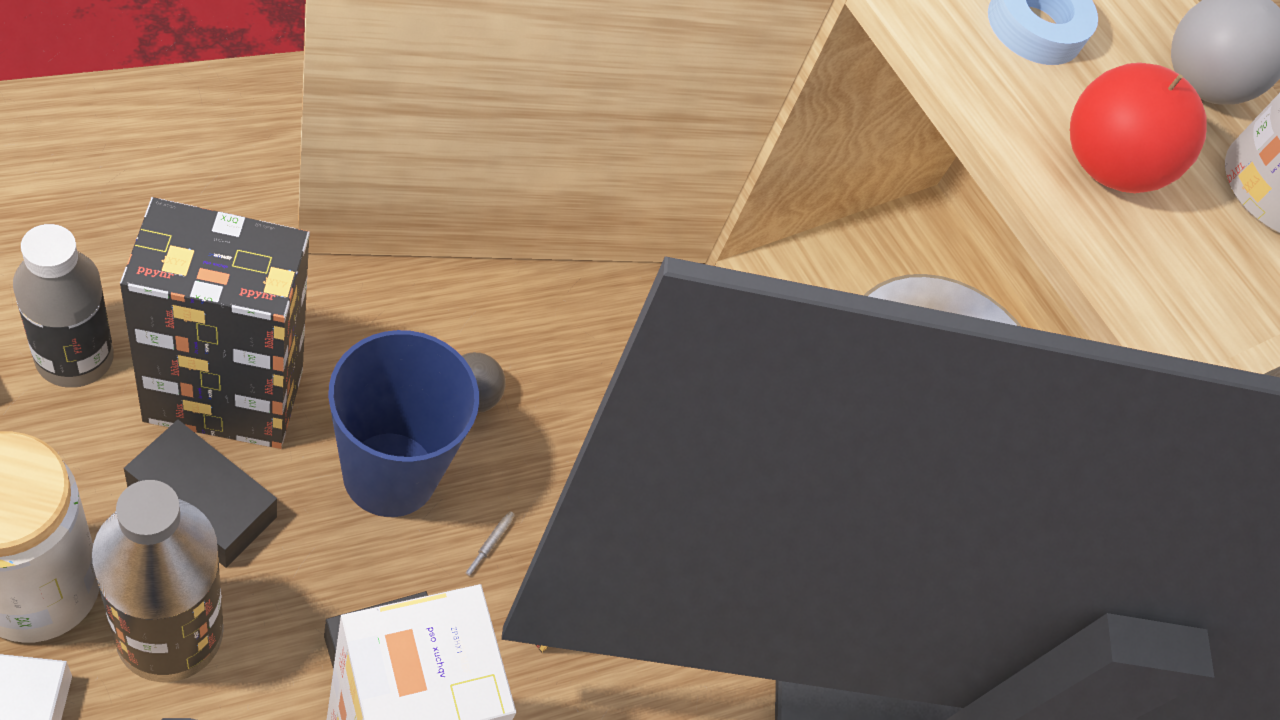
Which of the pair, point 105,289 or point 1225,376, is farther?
point 105,289

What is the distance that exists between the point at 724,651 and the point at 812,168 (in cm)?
39.6

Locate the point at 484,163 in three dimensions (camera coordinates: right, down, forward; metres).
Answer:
(-0.106, -0.134, 0.938)

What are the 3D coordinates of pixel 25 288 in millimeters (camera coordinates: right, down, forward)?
(-371, -43, 830)

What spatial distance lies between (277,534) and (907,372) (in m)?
0.525

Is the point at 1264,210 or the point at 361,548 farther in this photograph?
the point at 361,548

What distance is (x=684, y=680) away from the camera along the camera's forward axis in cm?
91.1

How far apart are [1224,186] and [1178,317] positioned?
112mm

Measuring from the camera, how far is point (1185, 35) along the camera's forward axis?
81.0 cm

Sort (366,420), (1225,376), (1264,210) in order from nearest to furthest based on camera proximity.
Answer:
(1225,376)
(1264,210)
(366,420)

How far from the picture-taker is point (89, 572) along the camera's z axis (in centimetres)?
80.7

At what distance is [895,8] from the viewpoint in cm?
82.0

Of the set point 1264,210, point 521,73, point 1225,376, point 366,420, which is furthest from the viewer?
point 366,420

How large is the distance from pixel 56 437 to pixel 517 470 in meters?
0.302

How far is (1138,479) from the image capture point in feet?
1.852

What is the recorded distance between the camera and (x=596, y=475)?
23.49 inches

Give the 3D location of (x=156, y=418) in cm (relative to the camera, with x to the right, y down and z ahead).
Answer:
(-31.9, 3.9, 90.6)

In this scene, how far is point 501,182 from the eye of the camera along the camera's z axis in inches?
37.76

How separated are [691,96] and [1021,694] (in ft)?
1.393

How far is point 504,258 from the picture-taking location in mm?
1045

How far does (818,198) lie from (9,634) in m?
0.638

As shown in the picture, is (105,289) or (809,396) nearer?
(809,396)

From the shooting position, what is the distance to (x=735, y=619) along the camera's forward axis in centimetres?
73.0
